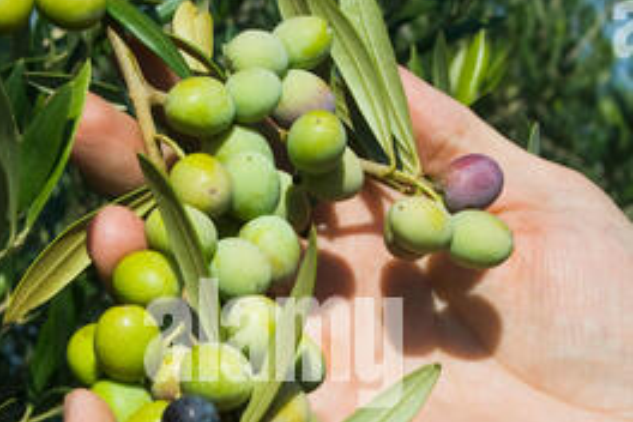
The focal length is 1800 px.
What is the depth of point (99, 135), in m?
0.505
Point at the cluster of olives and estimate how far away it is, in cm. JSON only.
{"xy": [236, 252], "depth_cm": 44.2}
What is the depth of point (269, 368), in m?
0.426
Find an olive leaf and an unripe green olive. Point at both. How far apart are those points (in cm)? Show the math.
Olive leaf: pixel (281, 346), depth ≈ 42.8 cm
Unripe green olive: pixel (125, 341), depth ≈ 43.3 cm
Difference in the image plane ≈ 3.7 cm
Depth difference = 43.3 − 42.8 = 0.5 cm
Straight-line distance = √(difference in the image plane² + depth difference²) = √(3.7² + 0.5²) = 3.7 cm
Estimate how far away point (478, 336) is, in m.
0.585
